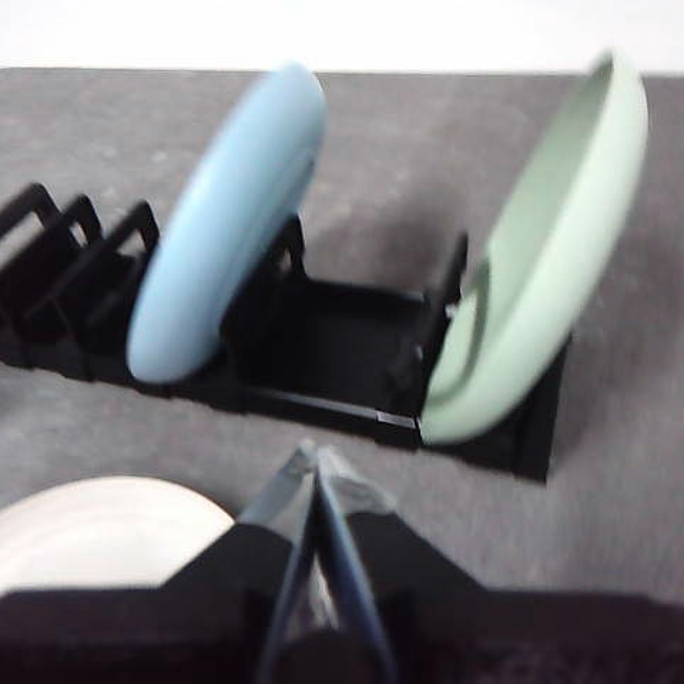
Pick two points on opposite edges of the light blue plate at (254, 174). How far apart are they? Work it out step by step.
True size ≈ 18.1 cm
Edges: (137, 378), (314, 75)
Size in the image = √((314 − 137)² + (378 − 75)²) = 351 px
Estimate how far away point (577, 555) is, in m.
0.30
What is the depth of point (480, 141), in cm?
58.2
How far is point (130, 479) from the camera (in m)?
0.34
